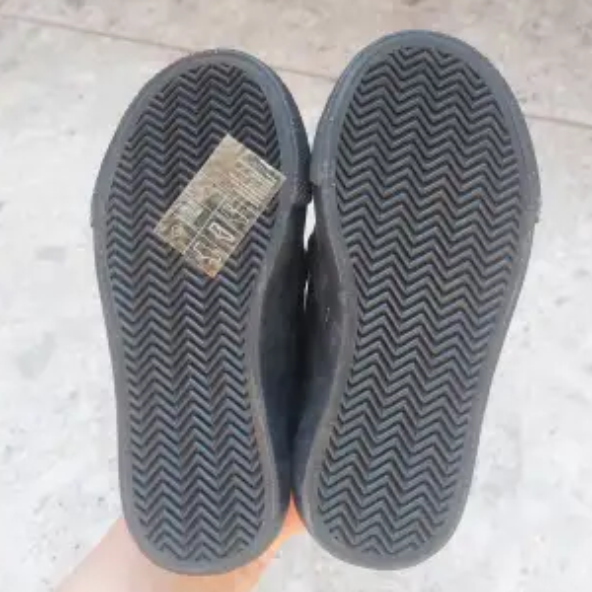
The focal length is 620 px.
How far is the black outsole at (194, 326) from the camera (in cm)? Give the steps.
Opposite edges: (204, 50), (204, 573)
Real size across the line of sight ≈ 24.6 cm
Size in pixels = 573 − 50 = 523 px
Depth = focal length × real size / size in pixels = 620 × 24.6 / 523 = 29.2 cm
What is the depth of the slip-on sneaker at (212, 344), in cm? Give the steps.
Opposite edges: (199, 51), (199, 575)
Real size across the line of sight ≈ 24.6 cm
Size in pixels = 575 − 51 = 524 px
Depth = focal length × real size / size in pixels = 620 × 24.6 / 524 = 29.1 cm
